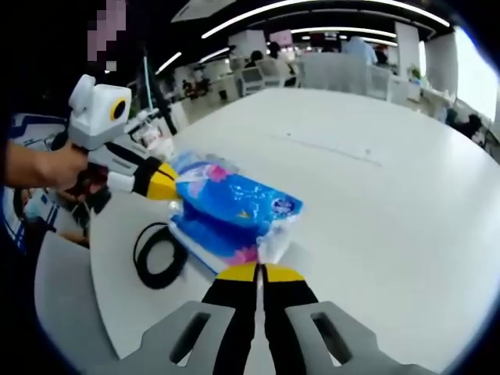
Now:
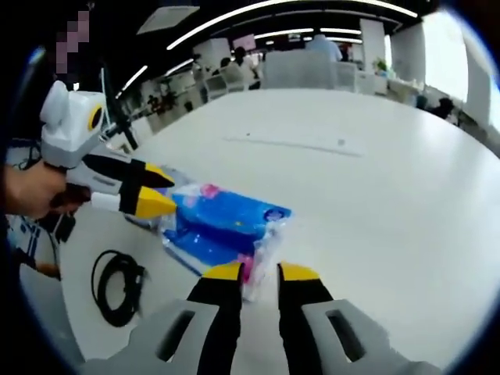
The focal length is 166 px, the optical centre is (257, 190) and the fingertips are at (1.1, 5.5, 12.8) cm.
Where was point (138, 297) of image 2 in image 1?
[183, 261]
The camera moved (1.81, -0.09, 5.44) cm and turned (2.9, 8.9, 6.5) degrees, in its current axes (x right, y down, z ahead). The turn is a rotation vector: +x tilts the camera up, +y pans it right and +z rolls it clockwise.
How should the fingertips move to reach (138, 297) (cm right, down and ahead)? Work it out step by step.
In image 1: (183, 261)
Lens distortion: too large to triangulate
Depth by eye ≈ 12.5 cm
Right of the camera ≈ -14.1 cm
Down from the camera ≈ 12.6 cm
From the fingertips = (right, down, depth) - fingertips = (-14.1, 12.6, 12.5) - (1.1, 5.5, 12.8) = (-15.2, 7.1, -0.3) cm
If I closed now, would that point be between the fingertips? no
